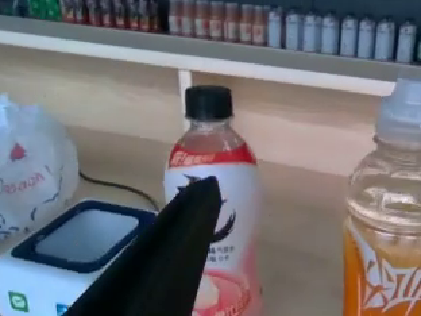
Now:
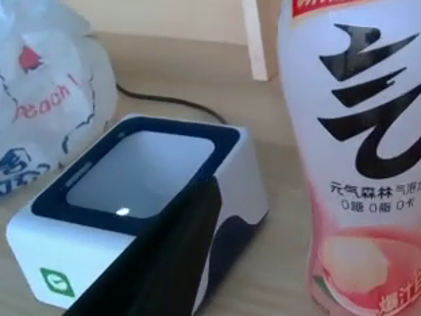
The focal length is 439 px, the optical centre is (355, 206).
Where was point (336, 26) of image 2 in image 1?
[187, 172]
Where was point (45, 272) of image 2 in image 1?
[11, 294]
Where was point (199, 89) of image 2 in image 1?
[142, 180]
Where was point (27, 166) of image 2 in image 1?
[1, 228]
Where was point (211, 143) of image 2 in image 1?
[136, 220]
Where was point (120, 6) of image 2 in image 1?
[92, 108]
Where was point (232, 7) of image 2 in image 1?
[181, 119]
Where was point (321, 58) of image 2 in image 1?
[180, 185]
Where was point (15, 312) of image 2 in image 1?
out of view
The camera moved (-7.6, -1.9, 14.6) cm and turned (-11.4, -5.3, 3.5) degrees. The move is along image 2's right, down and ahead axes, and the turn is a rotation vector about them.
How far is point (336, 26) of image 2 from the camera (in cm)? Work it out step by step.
Same point in image 1: (187, 172)
Lens distortion: small
With the camera's turn undone = (187, 172) rotated by (11.4, 5.3, -3.5) degrees = (223, 93)
Parallax in x = 223 − 336 = -113 px
Pixels from centre = 223 − 355 = -132 px
Depth = (focal length × move right − pixels from centre × move ahead) ÷ parallax = (439 × (-7.6) − (-132) × 14.6) ÷ (-113) = (-3336.4 − (-1927.2)) ÷ (-113) = -1409.2 ÷ (-113) = 12.5 cm
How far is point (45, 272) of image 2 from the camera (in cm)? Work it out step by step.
Same point in image 1: (11, 294)
Lens distortion: small
With the camera's turn undone = (11, 294) rotated by (11.4, 5.3, -3.5) degrees = (82, 221)
Parallax in y = 221 − 272 = -51 px
Pixels from centre = 221 − 206 = 15 px
Depth = (focal length × move down − pixels from centre × move ahead) ÷ parallax = (439 × (-1.9) − 15 × 14.6) ÷ (-51) = (-834.1 − 219) ÷ (-51) = -1053.1 ÷ (-51) = 20.6 cm
